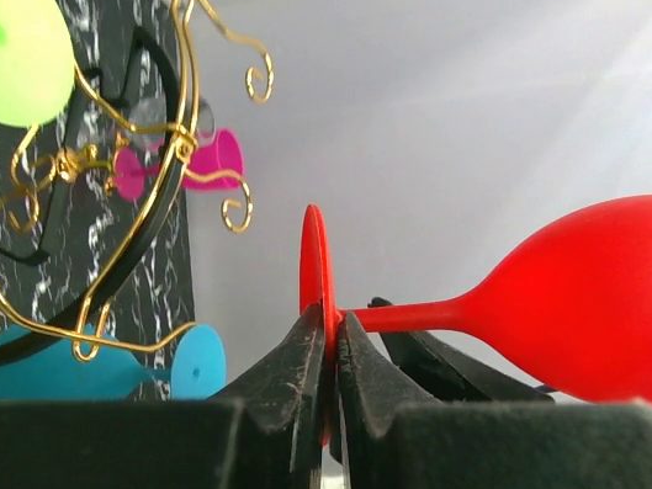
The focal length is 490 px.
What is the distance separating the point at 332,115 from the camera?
0.863m

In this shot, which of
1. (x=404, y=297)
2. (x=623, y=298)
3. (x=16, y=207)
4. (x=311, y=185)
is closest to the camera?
(x=623, y=298)

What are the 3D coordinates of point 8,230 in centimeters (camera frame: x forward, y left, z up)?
(50.5, 33.1, 1.4)

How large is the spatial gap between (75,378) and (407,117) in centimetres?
65.6

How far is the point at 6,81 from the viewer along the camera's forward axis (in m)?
0.208

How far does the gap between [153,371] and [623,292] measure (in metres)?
0.317

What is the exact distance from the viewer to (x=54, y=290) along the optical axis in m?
0.557

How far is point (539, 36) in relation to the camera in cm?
78.4

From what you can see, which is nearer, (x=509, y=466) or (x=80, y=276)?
(x=509, y=466)

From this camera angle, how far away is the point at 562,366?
0.154 meters

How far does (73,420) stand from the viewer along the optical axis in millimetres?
33

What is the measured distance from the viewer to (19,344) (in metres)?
0.274

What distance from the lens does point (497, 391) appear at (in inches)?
10.39

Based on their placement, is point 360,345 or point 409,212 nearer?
point 360,345

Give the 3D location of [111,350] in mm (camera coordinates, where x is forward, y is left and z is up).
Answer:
(369, 164, -81)

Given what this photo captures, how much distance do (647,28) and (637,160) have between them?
20.7cm

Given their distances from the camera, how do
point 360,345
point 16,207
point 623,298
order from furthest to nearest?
1. point 16,207
2. point 623,298
3. point 360,345

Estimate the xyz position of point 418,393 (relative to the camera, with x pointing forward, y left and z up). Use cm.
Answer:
(8.2, -1.6, -2.6)

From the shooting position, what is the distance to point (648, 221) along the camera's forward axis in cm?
15.2

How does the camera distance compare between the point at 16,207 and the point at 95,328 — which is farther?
the point at 16,207

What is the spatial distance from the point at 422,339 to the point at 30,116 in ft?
0.732

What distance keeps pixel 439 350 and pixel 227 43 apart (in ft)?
2.722

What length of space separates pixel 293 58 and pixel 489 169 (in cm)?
40.6
